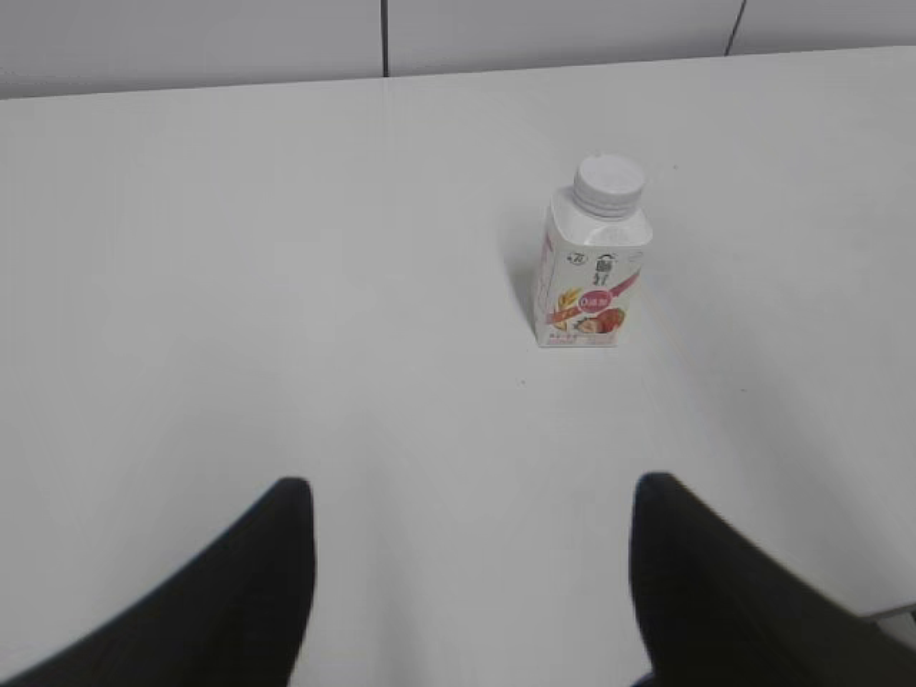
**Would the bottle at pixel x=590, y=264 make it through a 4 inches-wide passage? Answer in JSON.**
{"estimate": true}

